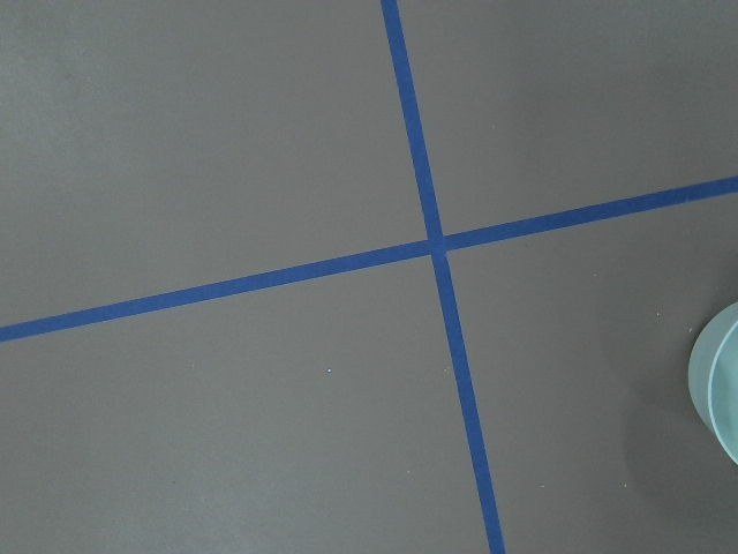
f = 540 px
Q: Checking: how far is the spot at pixel 432,469 from my camera right now? A rough figure will do.
A: I'd say 365 mm.
Q: How long would a straight line from the spot at pixel 461,376 to the spot at pixel 633,245 be? A rough figure will do.
A: I'd say 141 mm.
Q: What distance separates the spot at pixel 432,469 from the spot at pixel 309,58? A rough figure will do.
A: It's about 286 mm.
Q: Find the distance between the spot at pixel 461,376 and the camera. A rough figure will do.
A: The depth is 359 mm.
Q: What's the camera depth reading for the spot at pixel 309,58? A rough figure will do.
A: 349 mm, roughly.
Q: What is the distance between the camera and the spot at pixel 494,312? A rough figure will do.
A: The camera is 355 mm from the spot at pixel 494,312.
